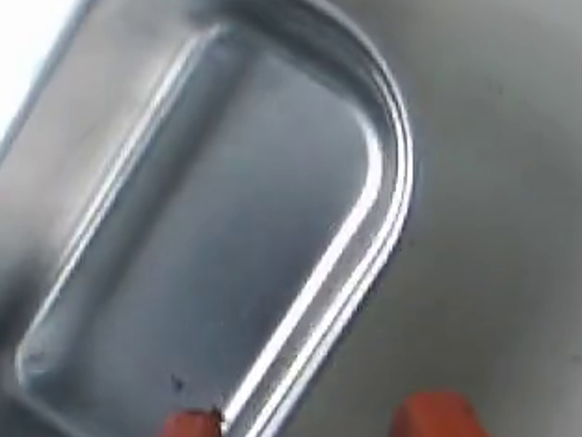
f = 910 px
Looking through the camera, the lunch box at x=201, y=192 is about 249 mm away.
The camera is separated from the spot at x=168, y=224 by 251 mm.
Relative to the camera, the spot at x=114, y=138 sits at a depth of 251 mm.
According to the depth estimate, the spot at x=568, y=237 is 228 mm from the camera.
